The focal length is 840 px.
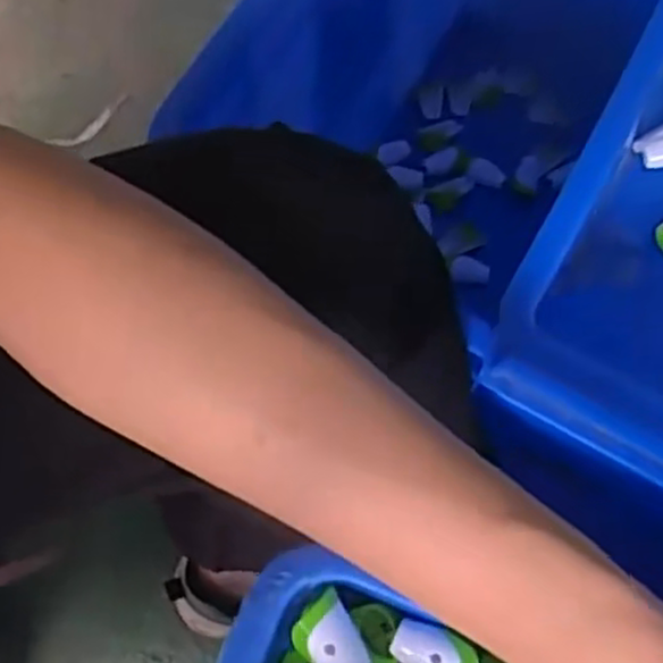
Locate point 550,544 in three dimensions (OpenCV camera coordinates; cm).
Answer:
(6.2, 6.0, 23.4)

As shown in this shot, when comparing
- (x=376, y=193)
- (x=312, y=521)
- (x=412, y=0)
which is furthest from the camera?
(x=412, y=0)

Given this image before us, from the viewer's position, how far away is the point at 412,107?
0.878 metres

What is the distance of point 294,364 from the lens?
248 mm

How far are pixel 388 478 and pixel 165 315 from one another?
8.0cm

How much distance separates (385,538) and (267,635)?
15.5 centimetres

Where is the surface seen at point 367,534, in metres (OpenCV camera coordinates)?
(0.011, 0.062, 0.255)

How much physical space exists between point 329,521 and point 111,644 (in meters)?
0.538

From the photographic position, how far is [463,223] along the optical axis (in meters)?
0.855

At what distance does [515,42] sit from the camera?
874 millimetres

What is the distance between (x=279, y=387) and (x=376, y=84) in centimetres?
60.7

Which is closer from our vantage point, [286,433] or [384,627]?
[286,433]

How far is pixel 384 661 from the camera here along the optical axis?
0.412 metres

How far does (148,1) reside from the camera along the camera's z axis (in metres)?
0.986

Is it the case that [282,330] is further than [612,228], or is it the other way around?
[612,228]

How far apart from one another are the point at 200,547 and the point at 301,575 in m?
0.156

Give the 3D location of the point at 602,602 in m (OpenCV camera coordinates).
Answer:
(0.075, 0.075, 0.228)

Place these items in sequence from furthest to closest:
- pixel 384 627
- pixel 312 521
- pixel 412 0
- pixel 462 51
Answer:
pixel 462 51, pixel 412 0, pixel 384 627, pixel 312 521

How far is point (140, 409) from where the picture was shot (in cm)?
25.8

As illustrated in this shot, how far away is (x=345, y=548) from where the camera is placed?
26.4cm

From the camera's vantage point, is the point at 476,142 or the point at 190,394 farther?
the point at 476,142

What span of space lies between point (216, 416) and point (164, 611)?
0.539 meters

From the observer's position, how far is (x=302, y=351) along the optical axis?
0.250 metres
